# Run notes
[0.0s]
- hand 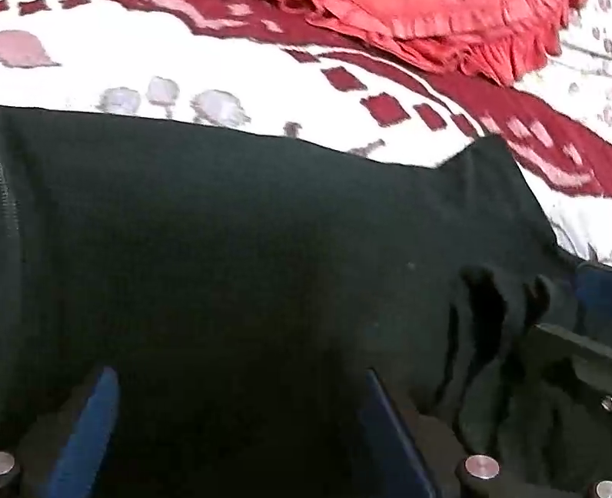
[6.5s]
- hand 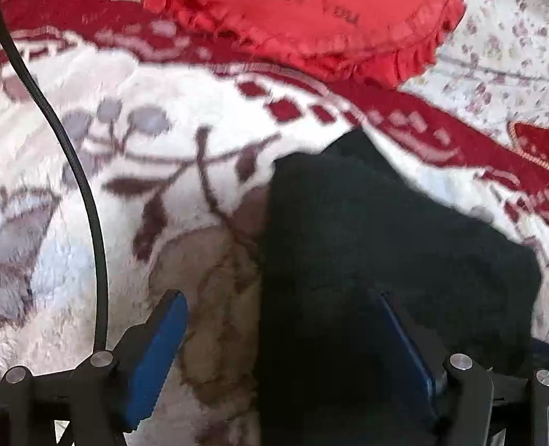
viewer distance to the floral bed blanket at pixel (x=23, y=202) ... 5 inches
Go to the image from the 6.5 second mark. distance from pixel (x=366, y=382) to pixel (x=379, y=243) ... 3 inches
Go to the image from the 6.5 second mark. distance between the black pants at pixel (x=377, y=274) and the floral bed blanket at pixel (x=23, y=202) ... 8 inches
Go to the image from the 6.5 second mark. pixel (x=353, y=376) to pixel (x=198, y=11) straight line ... 13 inches
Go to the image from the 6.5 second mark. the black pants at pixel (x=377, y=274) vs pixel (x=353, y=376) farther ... the black pants at pixel (x=377, y=274)
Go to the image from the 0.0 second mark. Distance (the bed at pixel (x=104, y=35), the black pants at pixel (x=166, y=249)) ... 6 inches
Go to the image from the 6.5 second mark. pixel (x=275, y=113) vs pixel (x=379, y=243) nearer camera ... pixel (x=379, y=243)
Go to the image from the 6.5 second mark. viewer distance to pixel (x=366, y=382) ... 5 inches
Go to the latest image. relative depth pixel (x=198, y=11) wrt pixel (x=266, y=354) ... 5 inches
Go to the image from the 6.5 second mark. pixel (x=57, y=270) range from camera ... 5 inches
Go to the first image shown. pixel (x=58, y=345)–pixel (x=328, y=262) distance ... 4 inches
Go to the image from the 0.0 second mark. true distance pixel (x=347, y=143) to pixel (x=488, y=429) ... 6 inches
